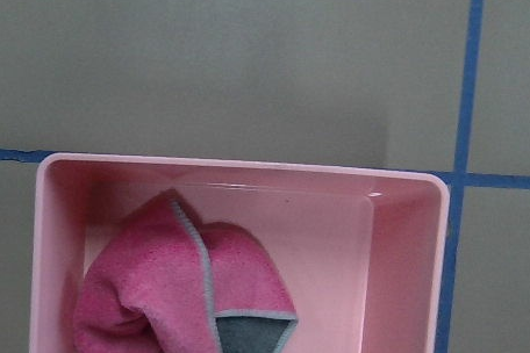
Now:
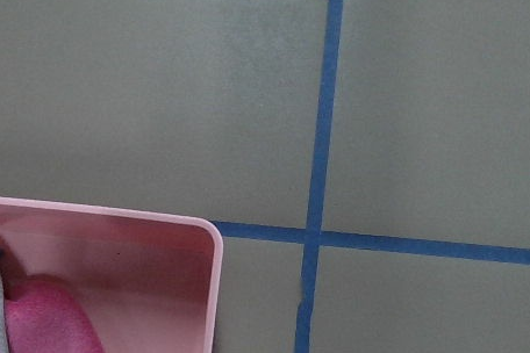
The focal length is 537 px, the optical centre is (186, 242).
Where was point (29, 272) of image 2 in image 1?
[205, 221]
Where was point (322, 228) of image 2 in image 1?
[468, 170]
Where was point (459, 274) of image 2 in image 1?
out of view
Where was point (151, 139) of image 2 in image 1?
[314, 92]
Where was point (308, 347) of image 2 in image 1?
[457, 274]
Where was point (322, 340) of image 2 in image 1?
[469, 267]
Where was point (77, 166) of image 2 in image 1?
[244, 120]
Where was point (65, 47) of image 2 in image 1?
[226, 1]
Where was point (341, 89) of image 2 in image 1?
[487, 42]
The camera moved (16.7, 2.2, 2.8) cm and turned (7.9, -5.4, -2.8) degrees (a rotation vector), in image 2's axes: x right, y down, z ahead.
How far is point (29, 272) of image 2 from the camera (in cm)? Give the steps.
In image 1: (205, 221)
Lens distortion: small
Without the rotation = (205, 221) rotated by (-7.9, 5.4, 2.8) degrees = (255, 298)
Parallax in x = 255 - 29 = 226 px
Pixels from centre = 255 - 186 = 69 px
Depth = (focal length * move right - pixels from centre * move ahead) / parallax = (537 * 16.7 - 69 * 2.8) / 226 = (8967.9 - 193.2) / 226 = 8774.7 / 226 = 38.8 cm
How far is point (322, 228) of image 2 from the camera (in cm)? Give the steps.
In image 1: (468, 170)
Lens distortion: small
Without the rotation = (468, 170) rotated by (-7.9, 5.4, 2.8) degrees = (535, 258)
Parallax in x = 535 - 322 = 213 px
Pixels from centre = 535 - 186 = 349 px
Depth = (focal length * move right - pixels from centre * move ahead) / parallax = (537 * 16.7 - 349 * 2.8) / 213 = (8967.9 - 977.2) / 213 = 7990.7 / 213 = 37.5 cm
